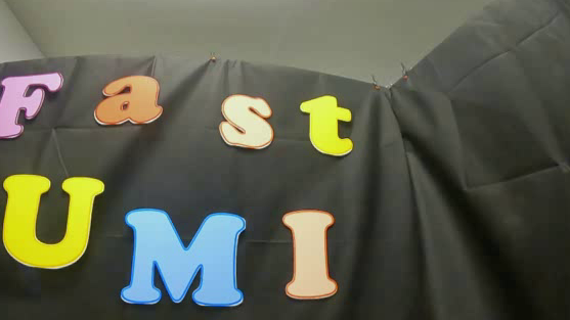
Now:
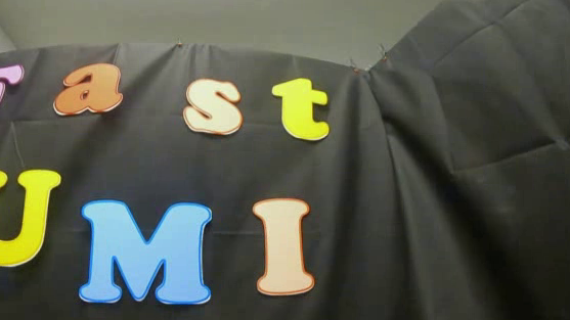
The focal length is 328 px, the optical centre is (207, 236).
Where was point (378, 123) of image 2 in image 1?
[398, 140]
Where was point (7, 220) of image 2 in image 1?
[51, 224]
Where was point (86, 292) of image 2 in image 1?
[127, 294]
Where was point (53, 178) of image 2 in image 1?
[97, 185]
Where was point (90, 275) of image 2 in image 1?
[132, 278]
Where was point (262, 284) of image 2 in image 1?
[290, 289]
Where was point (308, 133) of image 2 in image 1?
[333, 149]
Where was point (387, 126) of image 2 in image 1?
[406, 143]
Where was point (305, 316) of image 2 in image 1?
[328, 319]
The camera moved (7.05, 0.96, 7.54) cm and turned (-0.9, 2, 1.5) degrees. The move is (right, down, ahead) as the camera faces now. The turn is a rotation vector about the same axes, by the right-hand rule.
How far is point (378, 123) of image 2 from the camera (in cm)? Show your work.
In image 1: (398, 140)
Lens distortion: too large to triangulate
Estimated depth ≈ 103.3 cm
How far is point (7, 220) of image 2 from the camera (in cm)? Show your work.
In image 1: (51, 224)
Lens distortion: too large to triangulate
Estimated depth ≈ 82.3 cm
